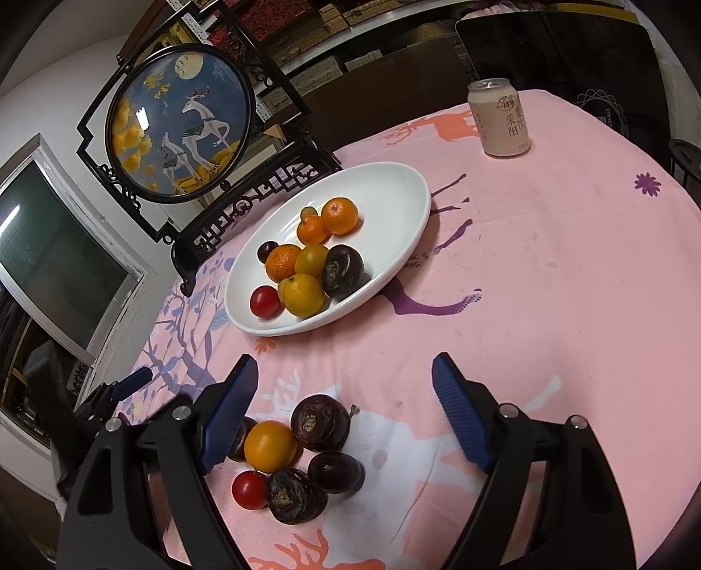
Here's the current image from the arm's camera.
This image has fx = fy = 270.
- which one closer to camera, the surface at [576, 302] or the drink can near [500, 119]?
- The surface at [576, 302]
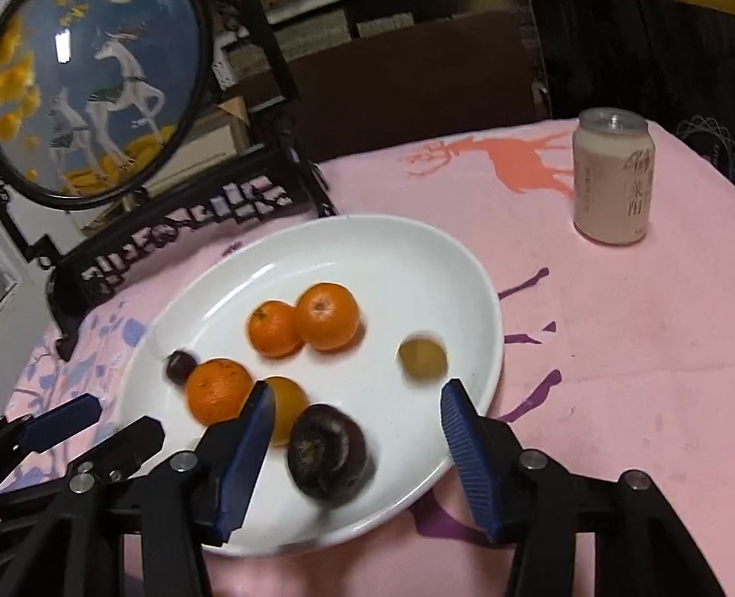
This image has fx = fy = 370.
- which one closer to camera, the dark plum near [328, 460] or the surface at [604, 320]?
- The dark plum near [328, 460]
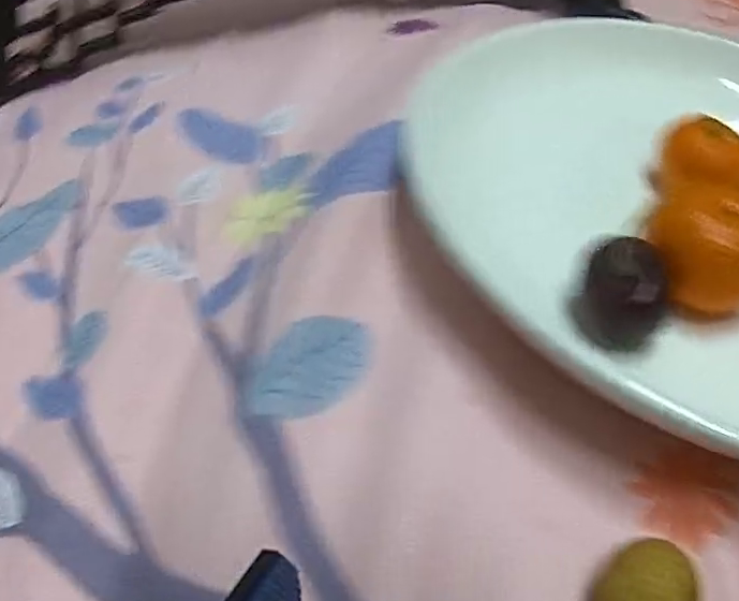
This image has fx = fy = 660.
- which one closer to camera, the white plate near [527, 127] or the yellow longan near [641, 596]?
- The yellow longan
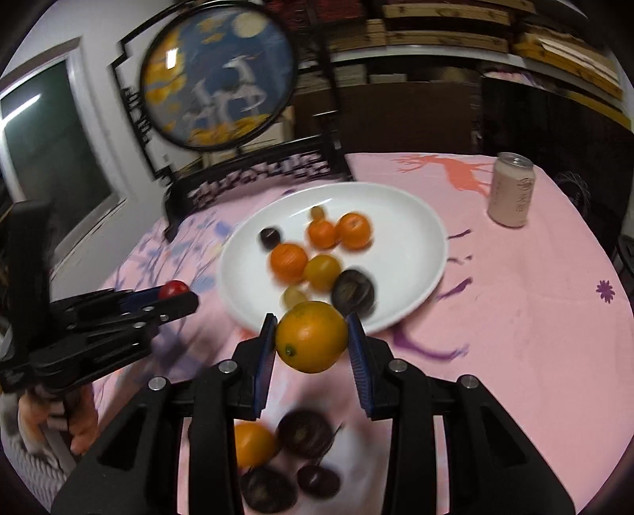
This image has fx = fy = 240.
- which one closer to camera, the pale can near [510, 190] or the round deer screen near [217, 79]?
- The pale can
